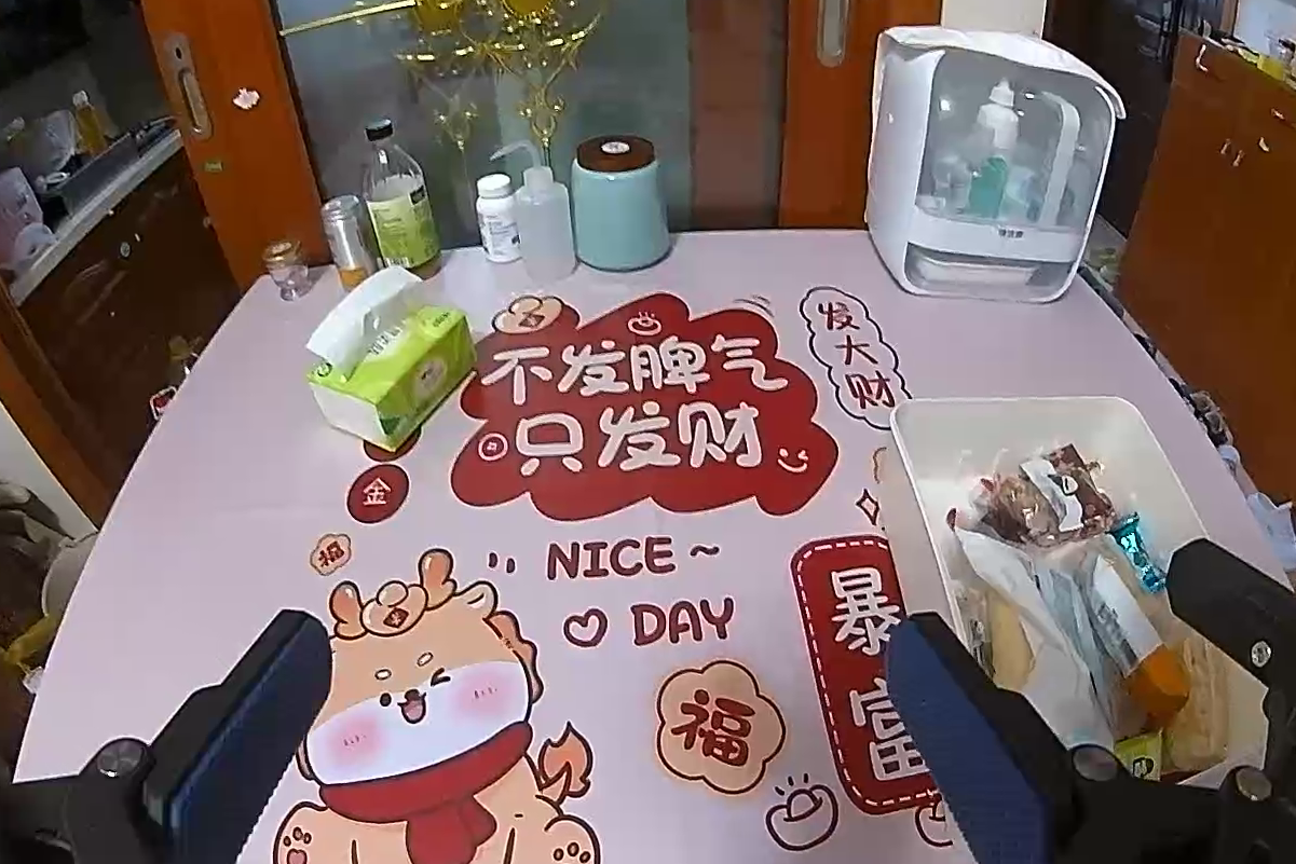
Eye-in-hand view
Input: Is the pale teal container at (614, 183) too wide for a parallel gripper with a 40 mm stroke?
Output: Yes
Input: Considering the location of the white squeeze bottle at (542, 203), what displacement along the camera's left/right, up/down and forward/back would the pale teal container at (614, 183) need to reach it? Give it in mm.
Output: Left 78 mm, then down 16 mm, then forward 16 mm
